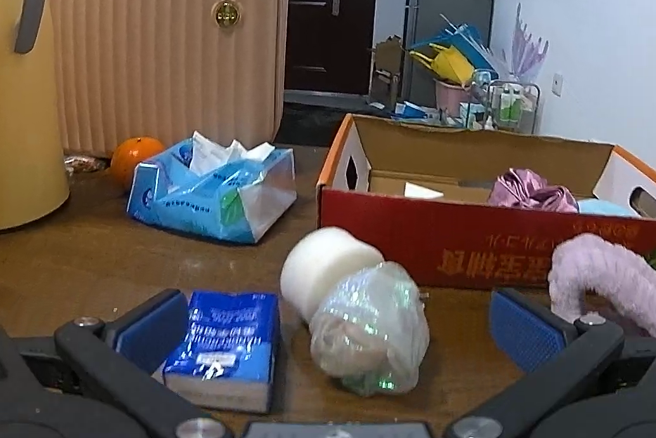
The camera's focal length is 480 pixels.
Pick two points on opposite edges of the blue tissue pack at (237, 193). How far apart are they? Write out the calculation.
Actual span ~ 15.1 cm
Endpoints: (133, 182), (295, 199)
Span in pixels = sqrt((295 - 133)**2 + (199 - 182)**2) = 163 px
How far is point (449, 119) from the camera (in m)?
2.67
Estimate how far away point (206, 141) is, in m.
0.40
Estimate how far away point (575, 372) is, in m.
0.07
